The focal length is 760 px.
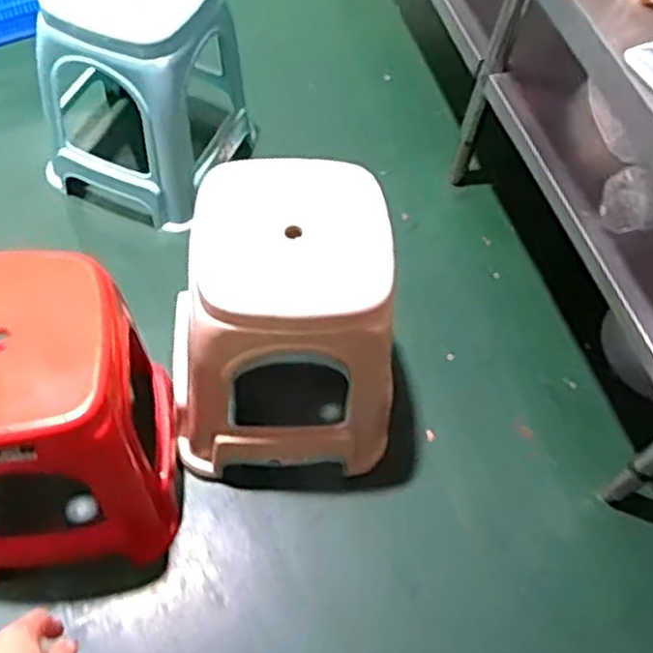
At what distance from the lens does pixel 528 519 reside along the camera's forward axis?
1.40 metres

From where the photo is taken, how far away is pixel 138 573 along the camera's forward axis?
129.6 cm

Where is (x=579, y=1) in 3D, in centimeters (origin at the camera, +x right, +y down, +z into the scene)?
(37.9, -48.8, 115.4)

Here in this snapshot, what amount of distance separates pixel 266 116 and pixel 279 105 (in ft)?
0.15

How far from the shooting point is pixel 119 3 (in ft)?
4.56

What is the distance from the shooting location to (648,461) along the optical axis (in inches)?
53.04

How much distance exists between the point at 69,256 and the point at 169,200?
541 millimetres

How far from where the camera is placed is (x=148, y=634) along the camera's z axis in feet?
4.14

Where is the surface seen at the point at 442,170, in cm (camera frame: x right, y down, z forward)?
(27.6, -37.2, 182.2)

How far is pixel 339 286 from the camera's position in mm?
1081

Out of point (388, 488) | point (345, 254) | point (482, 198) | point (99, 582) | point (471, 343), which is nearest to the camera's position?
point (345, 254)

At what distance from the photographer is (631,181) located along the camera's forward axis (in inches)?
52.39

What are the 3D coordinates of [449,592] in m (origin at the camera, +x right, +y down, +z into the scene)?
(0.215, 0.467, 1.336)

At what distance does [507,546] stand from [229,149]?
1.02m

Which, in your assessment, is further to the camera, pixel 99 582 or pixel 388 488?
pixel 388 488

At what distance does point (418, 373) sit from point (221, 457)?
1.464ft

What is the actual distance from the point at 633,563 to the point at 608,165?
73.6cm

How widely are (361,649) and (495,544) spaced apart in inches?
12.08

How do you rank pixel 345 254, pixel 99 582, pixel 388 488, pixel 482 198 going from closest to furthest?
pixel 345 254, pixel 99 582, pixel 388 488, pixel 482 198

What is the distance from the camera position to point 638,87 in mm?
1065

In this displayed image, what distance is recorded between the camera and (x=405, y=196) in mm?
1762

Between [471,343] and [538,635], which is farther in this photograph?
[471,343]
